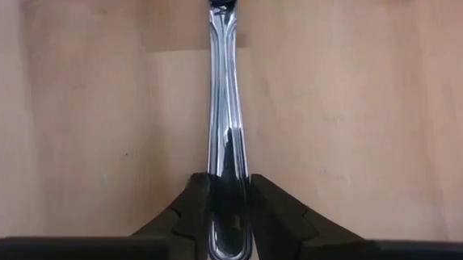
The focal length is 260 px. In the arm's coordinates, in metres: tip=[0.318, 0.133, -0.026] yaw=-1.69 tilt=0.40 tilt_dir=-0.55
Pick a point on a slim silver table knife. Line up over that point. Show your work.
Slim silver table knife: at (229, 230)
Going straight down, the gripper lands at: (234, 185)
Offset right in the image ≈ -0.006 m
Offset up in the image ≈ -0.013 m
Image right, in the arm's axes = (cos(yaw), sin(yaw)) = (cos(-1.69), sin(-1.69)) = (-0.119, -0.993)
Image up, in the arm's axes = (-sin(yaw), cos(yaw)) = (0.993, -0.119)
Move = offset right * image right + offset up * image up = -0.006 * (-0.119, -0.993) + (-0.013) * (0.993, -0.119) = (-0.012, 0.008) m
New position = tip + move = (0.318, 0.133) + (-0.012, 0.008) = (0.306, 0.141) m
Distance to move = sqrt((-0.012)^2 + 0.008^2) = 0.014 m
Lined up before the move (within 0.02 m)? 0.014 < 0.02, so yes
